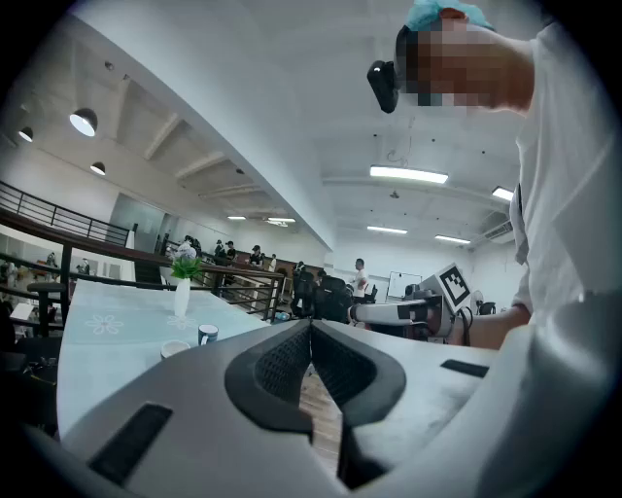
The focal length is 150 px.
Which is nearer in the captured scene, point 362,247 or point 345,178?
point 345,178

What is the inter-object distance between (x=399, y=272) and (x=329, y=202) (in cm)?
361.7

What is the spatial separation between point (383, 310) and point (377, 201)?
4.417 metres

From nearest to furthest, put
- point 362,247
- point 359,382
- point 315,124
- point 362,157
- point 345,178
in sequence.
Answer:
1. point 359,382
2. point 315,124
3. point 362,157
4. point 345,178
5. point 362,247

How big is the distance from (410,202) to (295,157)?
130.47 inches

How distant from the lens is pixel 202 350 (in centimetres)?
5.5

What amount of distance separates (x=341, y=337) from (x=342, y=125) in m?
3.077

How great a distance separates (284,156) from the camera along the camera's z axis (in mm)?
2028

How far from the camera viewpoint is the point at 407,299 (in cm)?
23.0

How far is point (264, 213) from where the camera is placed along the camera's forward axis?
227.59 inches

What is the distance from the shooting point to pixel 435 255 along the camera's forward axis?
15.319 ft

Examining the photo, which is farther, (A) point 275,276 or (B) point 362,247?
(B) point 362,247

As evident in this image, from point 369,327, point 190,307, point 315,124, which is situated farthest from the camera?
point 315,124

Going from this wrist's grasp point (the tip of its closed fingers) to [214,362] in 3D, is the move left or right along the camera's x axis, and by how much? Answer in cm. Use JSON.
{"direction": "left", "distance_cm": 5.1}

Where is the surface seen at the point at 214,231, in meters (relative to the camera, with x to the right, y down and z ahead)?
(-4.279, -0.777, 5.845)

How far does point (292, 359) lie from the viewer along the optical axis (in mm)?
82

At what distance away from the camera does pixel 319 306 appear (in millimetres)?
1778

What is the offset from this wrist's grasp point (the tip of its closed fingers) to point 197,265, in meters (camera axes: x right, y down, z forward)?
(-0.602, 0.029, 0.553)

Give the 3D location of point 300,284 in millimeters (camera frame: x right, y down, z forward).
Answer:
(-183, 661, 2713)

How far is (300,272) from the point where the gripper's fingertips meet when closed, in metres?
2.692

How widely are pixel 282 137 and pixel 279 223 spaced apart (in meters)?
4.165

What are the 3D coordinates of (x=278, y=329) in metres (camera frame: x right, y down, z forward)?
(-0.022, 0.055, 0.093)

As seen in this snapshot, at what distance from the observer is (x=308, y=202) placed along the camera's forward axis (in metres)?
3.047

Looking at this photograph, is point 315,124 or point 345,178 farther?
point 345,178

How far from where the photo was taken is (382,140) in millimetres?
2195

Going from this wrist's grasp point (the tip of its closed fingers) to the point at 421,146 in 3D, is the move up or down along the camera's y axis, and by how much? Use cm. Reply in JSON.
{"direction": "up", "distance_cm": 194.9}

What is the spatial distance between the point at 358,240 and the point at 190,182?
275.34 inches
